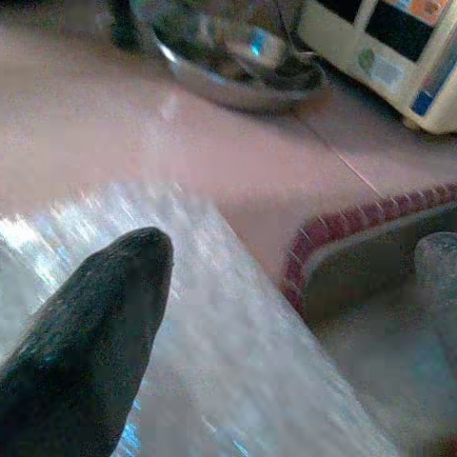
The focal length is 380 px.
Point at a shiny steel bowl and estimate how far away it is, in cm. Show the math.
Position in the image: (234, 64)
Edge pixels: (156, 43), (321, 88)
Size in the image = √((321 - 156)² + (88 - 43)²) = 171 px
Actual size ≈ 15.8 cm
Distance = focal length × actual size / size in the image = 380 × 15.8 / 171 = 35.1 cm
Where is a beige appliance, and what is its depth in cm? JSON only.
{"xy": [440, 57], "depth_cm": 33.1}
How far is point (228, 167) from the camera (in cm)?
26.1
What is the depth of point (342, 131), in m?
0.35
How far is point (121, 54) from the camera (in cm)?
33.2
